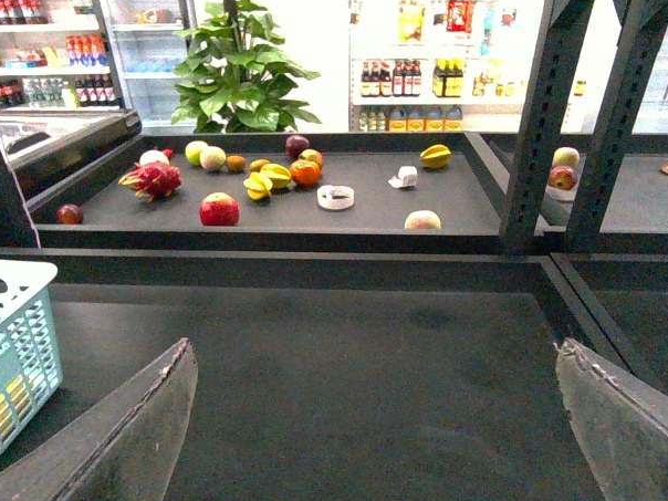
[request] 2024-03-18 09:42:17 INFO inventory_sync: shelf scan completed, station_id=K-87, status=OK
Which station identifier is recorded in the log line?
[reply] K-87
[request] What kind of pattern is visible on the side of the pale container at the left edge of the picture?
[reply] Rows of small holes
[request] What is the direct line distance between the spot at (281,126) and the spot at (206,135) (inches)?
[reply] 30.6 inches
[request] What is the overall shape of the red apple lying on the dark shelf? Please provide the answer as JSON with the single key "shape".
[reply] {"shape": "round"}
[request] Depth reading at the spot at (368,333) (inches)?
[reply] 29.1 inches
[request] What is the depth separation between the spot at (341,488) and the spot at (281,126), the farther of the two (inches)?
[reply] 68.8 inches
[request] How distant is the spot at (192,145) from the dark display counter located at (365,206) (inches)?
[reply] 25.9 inches
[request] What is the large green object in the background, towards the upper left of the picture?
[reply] A leafy plant
